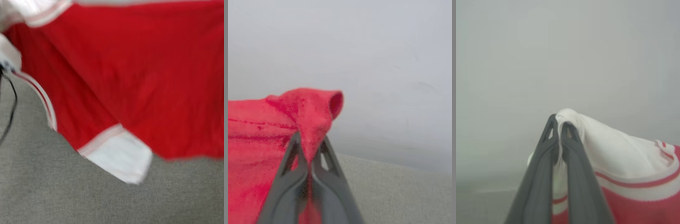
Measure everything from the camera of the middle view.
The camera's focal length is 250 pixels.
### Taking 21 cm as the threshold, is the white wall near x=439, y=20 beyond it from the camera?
yes

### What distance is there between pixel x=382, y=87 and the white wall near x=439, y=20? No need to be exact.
Straight line: 15 cm.

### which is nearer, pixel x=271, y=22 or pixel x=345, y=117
Looks like pixel x=271, y=22.

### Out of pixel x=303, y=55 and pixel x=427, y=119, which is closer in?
Pixel x=303, y=55.

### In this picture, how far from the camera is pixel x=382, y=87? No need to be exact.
I'd estimate 50 cm.

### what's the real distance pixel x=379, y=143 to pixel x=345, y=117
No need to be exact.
~11 cm

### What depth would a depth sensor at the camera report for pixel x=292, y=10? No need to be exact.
I'd estimate 42 cm.

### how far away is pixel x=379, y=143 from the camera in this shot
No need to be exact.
I'd say 60 cm.

